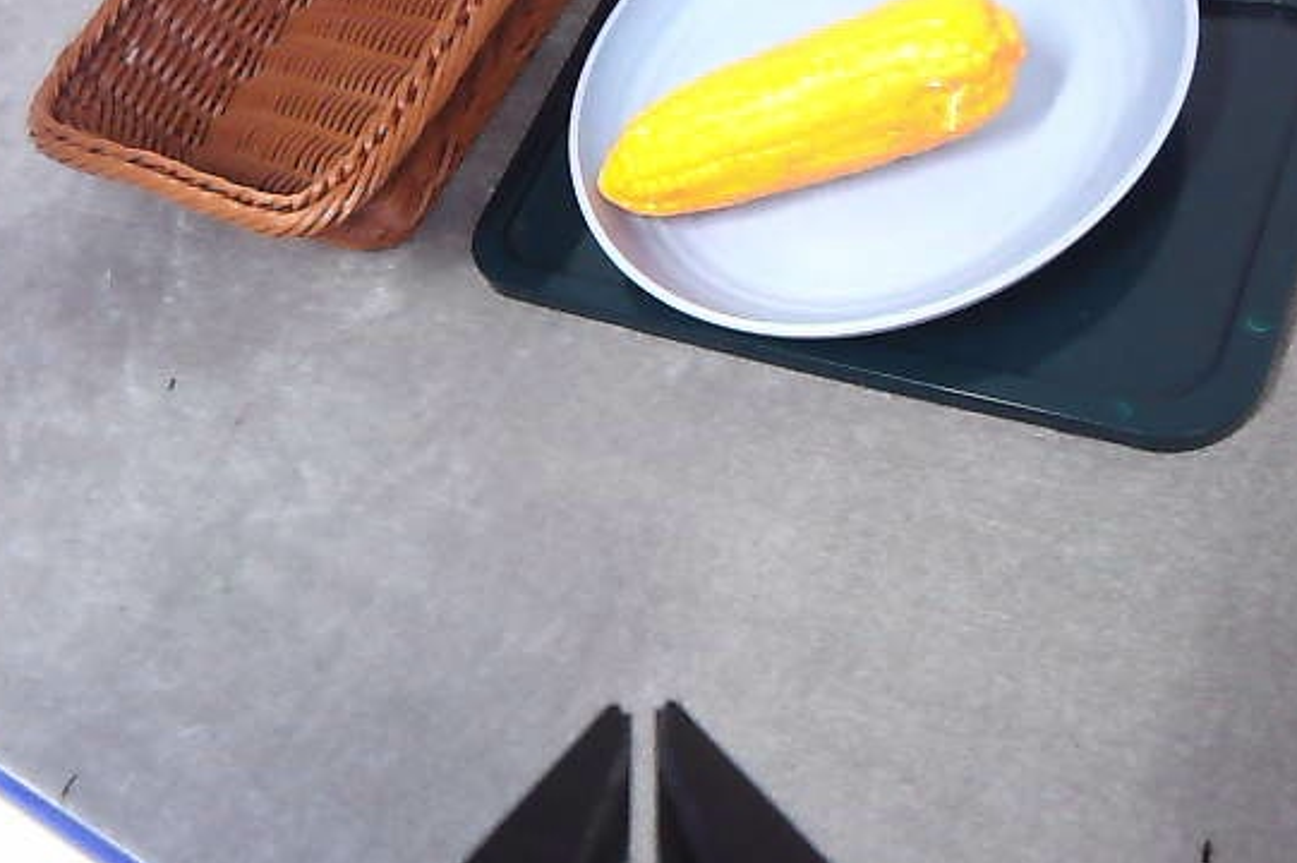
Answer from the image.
* **depth reading for the blue plate at (1099,49):** 33.5 cm
* **Euclidean distance the black rectangular tray at (1192,262) to the blue plate at (1099,49):** 7.7 cm
* **grip width for the corn at (816,99):** 4.3 cm
* **distance from the wicker basket at (214,85) to the corn at (816,99):** 32.2 cm
